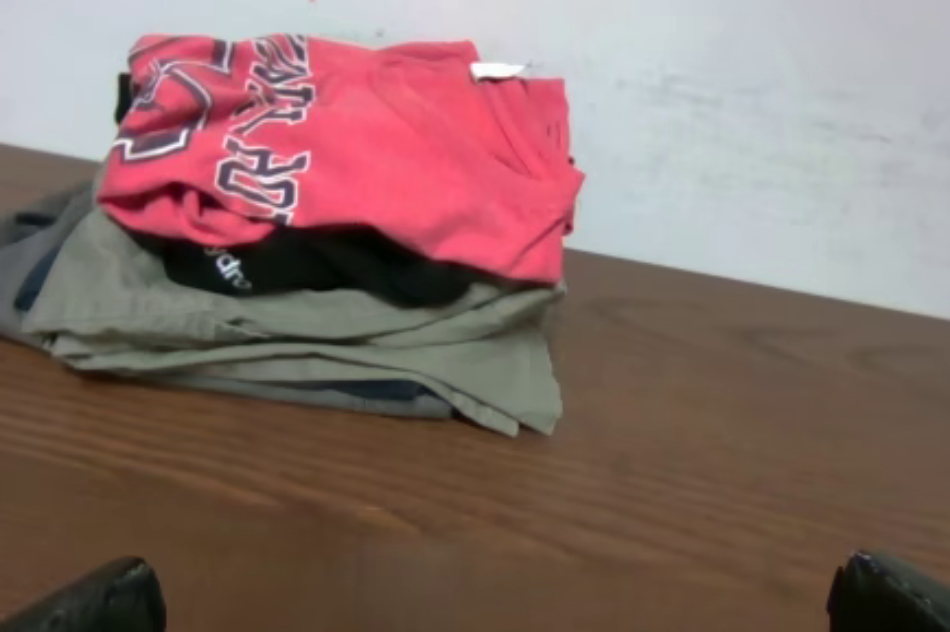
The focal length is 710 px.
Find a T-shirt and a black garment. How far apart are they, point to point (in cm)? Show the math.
T-shirt: at (292, 130), depth ≈ 36.5 cm
Black garment: at (316, 259), depth ≈ 36.4 cm
Difference in the image plane ≈ 6.8 cm
Depth difference = 36.5 - 36.4 = 0.1 cm
Straight-line distance = √(difference in the image plane² + depth difference²) = √(6.8² + 0.1²) = 6.8 cm
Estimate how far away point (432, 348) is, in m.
0.382
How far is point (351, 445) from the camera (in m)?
0.366
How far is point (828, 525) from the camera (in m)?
0.375
